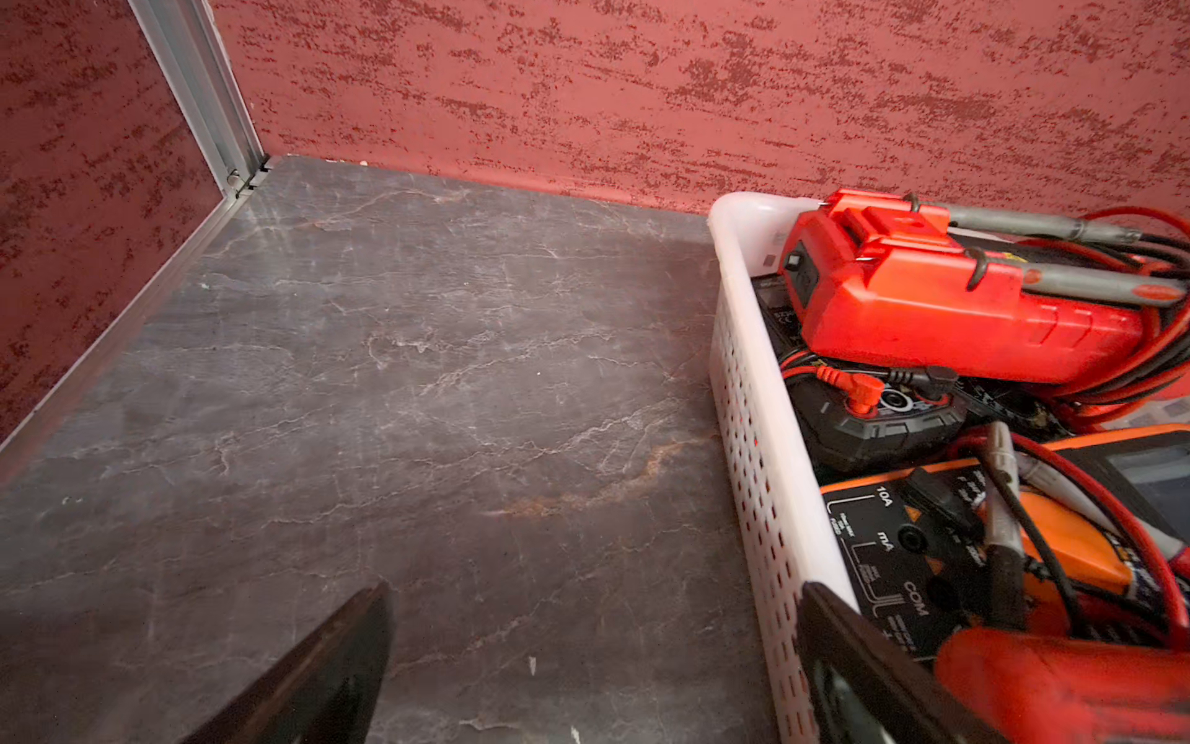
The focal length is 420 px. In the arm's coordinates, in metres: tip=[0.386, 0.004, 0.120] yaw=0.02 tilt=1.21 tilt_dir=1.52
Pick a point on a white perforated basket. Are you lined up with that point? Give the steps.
White perforated basket: pixel (791, 546)
Going straight down, the gripper lands at: (546, 682)
Offset right in the picture ≈ 0.060 m
Offset up in the picture ≈ 0.019 m
Picture right, in the arm's axes = (cos(yaw), sin(yaw)) = (cos(0.02), sin(0.02)) = (1.000, 0.020)
Picture up, in the arm's axes = (-sin(yaw), cos(yaw)) = (-0.020, 1.000)
Move = offset right * picture right + offset up * picture up = 0.060 * (1.000, 0.020) + 0.019 * (-0.020, 1.000) = (0.060, 0.020) m
Target = tip + move = (0.386, 0.004) + (0.060, 0.020) = (0.446, 0.024) m
Length of the move = sqrt(0.060^2 + 0.020^2) = 0.063 m
Lined up (within 0.02 m)? 0.063 >= 0.02, so no
